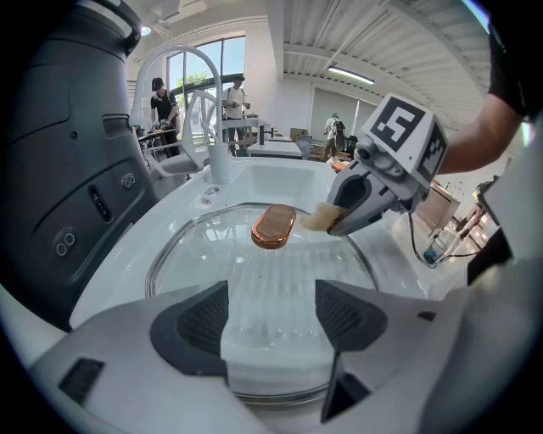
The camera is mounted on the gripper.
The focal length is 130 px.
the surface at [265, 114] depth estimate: 3.658 meters
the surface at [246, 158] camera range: 0.606 meters
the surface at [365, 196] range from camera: 0.143 meters
